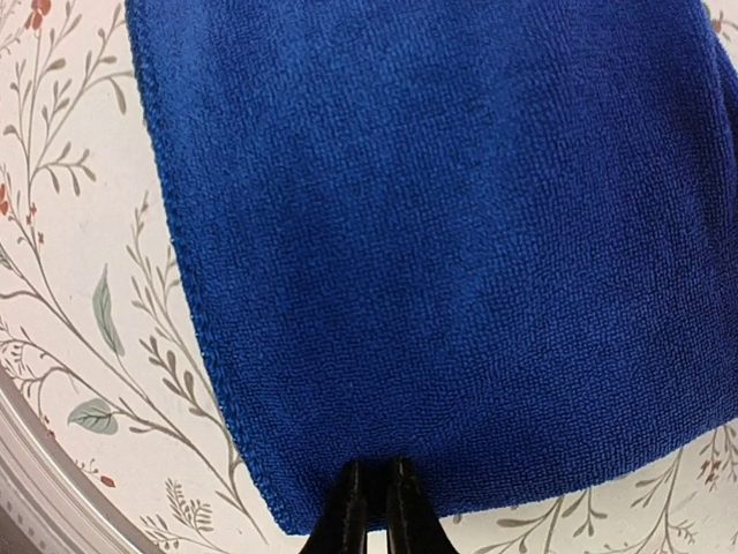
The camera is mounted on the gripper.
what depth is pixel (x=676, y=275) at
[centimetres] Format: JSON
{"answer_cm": 7.2}
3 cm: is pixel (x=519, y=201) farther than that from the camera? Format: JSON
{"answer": true}
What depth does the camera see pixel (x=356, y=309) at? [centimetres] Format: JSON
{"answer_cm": 8.4}
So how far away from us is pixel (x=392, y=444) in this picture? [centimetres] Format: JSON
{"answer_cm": 8.7}
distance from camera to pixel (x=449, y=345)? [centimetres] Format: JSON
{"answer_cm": 8.3}
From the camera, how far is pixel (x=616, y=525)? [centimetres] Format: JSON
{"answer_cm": 9.2}
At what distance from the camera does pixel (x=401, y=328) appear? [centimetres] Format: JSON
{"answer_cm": 8.4}
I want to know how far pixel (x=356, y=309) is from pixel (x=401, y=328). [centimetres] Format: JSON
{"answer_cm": 1.0}
